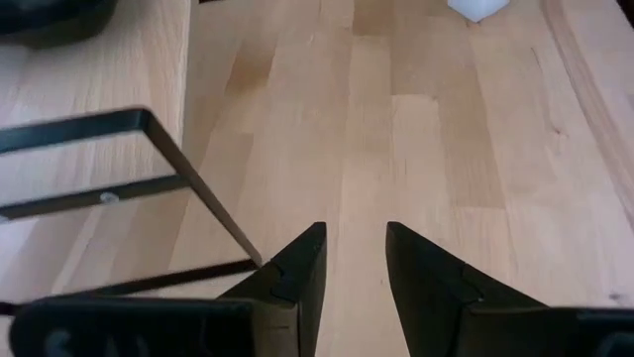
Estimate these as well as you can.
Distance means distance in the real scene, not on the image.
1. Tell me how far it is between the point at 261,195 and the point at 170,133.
The distance separating the point at 261,195 and the point at 170,133 is roughly 155 millimetres.
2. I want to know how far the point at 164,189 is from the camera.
From where the picture was taken, the point at 164,189 is about 141 millimetres away.
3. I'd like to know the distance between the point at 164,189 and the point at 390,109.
A straight line from the point at 164,189 to the point at 390,109 would be 254 millimetres long.
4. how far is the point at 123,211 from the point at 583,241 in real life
The actual distance between the point at 583,241 and the point at 123,211 is close to 397 millimetres.
